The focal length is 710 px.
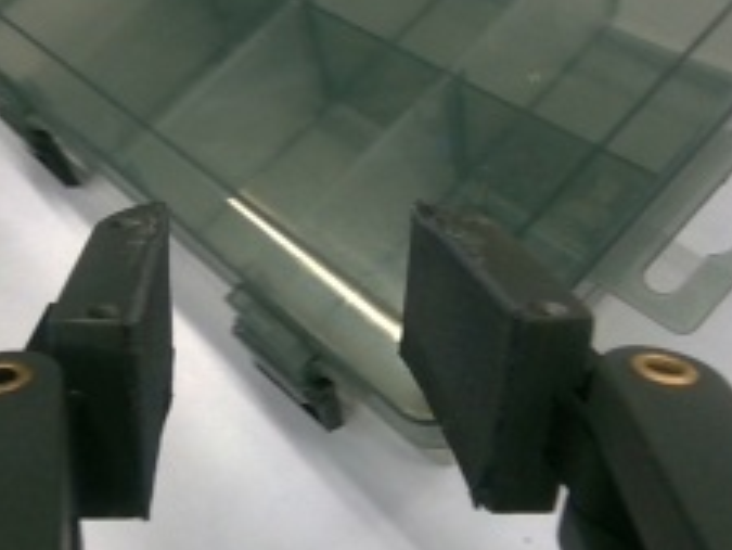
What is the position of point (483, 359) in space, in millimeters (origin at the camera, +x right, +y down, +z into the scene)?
(13, 10, 86)

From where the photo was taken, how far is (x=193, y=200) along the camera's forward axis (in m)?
0.15

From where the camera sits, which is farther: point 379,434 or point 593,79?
point 593,79

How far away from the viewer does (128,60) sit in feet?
0.67

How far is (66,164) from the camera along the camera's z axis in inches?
8.18

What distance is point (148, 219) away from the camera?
0.321 feet

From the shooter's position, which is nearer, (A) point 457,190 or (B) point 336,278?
(B) point 336,278

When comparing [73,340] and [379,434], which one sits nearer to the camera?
[73,340]

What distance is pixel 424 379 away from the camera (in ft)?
0.34

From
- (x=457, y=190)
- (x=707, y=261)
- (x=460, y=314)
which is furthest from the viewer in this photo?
(x=457, y=190)

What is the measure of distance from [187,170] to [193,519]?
0.08m

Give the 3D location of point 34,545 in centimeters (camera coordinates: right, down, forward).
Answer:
(-2.5, 2.1, 5.0)

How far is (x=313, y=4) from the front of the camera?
18.0 centimetres

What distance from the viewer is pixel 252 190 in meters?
0.20

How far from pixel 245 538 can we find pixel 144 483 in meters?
0.09

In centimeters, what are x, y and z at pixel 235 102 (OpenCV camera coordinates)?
(-3.4, -4.5, 18.1)

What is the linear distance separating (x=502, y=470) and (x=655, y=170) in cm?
7.8

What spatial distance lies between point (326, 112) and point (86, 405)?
15.4 cm

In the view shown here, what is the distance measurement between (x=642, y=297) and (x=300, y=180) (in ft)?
0.33

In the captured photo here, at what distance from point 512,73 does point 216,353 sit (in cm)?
10.3

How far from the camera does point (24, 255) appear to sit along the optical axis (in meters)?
0.21

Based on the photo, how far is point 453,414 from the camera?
0.10 m

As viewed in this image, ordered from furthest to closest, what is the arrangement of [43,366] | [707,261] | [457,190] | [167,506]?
1. [457,190]
2. [167,506]
3. [707,261]
4. [43,366]
